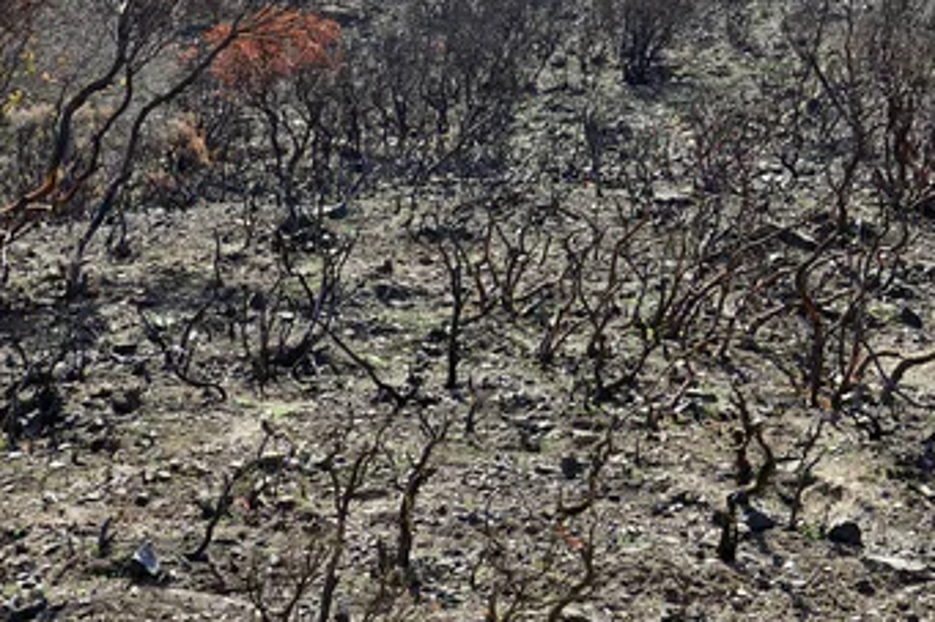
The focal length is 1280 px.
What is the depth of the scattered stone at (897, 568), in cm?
437.5
